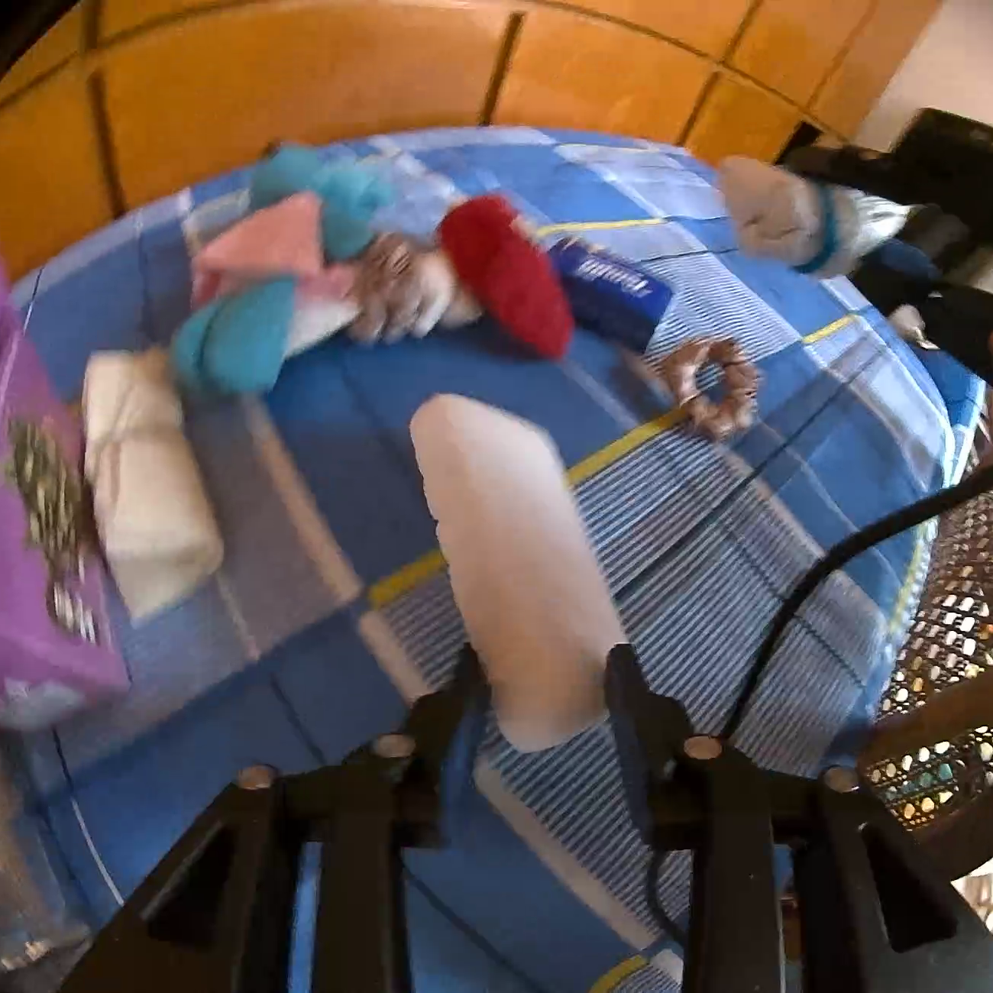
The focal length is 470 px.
2.4 in of clearance, enough for the white roll at 530,587?
Answer: yes
Estimate depth: the bedspread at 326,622. [inches] Roughly is fine.
Answer: 5 in
Looking at this photo, is the teal plush at 351,191 or the white roll at 530,587 farther from where the picture was taken?
Answer: the teal plush
